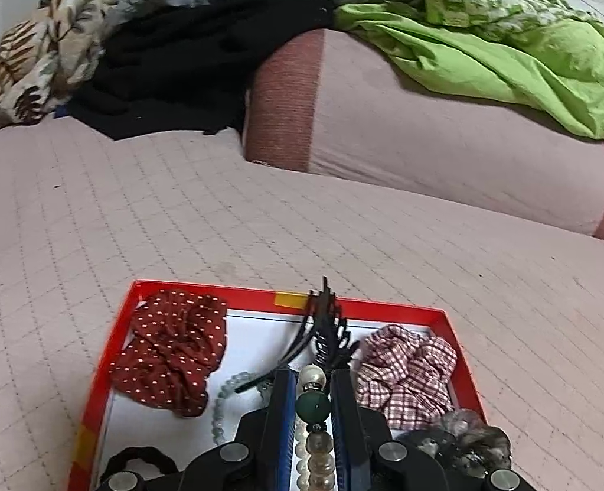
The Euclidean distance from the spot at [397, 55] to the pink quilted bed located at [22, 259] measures 55.7 cm.
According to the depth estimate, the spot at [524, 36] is 45.5 cm from the camera.
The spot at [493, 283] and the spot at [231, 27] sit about 52.4 cm from each other.
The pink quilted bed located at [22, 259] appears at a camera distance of 29.1 cm.
